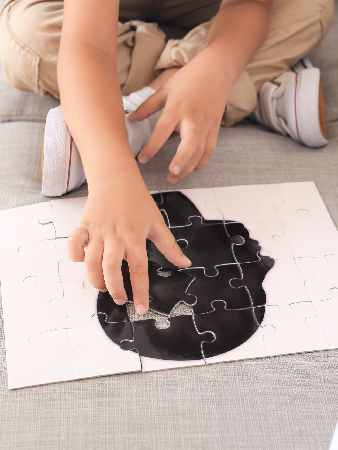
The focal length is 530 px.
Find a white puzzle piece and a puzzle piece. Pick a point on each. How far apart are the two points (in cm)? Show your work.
White puzzle piece: pixel (40, 359), depth ≈ 44.4 cm
Puzzle piece: pixel (168, 339), depth ≈ 46.1 cm
Difference in the image plane ≈ 10.8 cm
Depth difference = 46.1 − 44.4 = 1.7 cm
Total distance = √(difference in the image plane² + depth difference²) = √(10.8² + 1.7²) = 10.9 cm
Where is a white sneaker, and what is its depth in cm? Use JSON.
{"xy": [69, 155], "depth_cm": 53.9}
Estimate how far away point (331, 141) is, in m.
0.657
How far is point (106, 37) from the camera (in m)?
0.563
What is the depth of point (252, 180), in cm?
59.8
